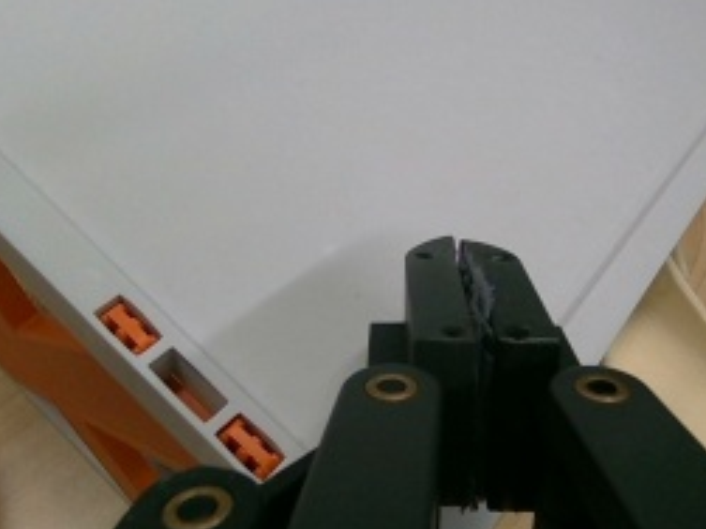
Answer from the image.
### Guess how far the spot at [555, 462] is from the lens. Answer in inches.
2.8 in

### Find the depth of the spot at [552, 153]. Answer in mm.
143 mm

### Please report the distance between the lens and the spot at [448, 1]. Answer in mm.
164 mm

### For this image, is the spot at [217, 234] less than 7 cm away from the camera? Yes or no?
no

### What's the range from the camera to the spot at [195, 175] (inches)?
4.6 in

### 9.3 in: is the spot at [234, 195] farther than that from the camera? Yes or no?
no

